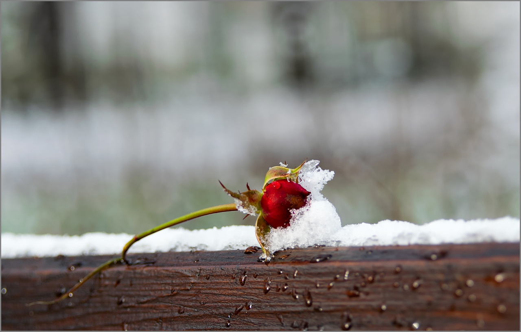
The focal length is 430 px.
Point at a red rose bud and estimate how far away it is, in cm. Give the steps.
Location: (282, 202)
Endpoints: (265, 221), (297, 183)
Size in the image = √((297 - 265)² + (221 - 183)²) = 50 px
Actual size ≈ 2.0 cm
Distance = focal length × actual size / size in the image = 430 × 2.0 / 50 = 17.2 cm
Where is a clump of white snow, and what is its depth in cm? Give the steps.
Location: (308, 215)
Endpoints: (295, 246), (327, 170)
Size in the image = √((327 - 295)² + (246 - 170)²) = 82 px
Actual size ≈ 3.4 cm
Distance = focal length × actual size / size in the image = 430 × 3.4 / 82 = 17.8 cm
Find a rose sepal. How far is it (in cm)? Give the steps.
Location: (282, 174)
Endpoints: (264, 178), (307, 159)
Size in the image = √((307 - 264)² + (178 - 159)²) = 47 px
Actual size ≈ 2.0 cm
Distance = focal length × actual size / size in the image = 430 × 2.0 / 47 = 18.3 cm
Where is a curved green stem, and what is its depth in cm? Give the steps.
Location: (138, 237)
Endpoints: (25, 305), (233, 203)
Size in the image = √((233 - 25)² + (305 - 203)²) = 232 px
Actual size ≈ 9.2 cm
Distance = focal length × actual size / size in the image = 430 × 9.2 / 232 = 17.1 cm
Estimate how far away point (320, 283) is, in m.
0.16
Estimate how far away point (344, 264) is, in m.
0.15
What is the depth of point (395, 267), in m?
0.15
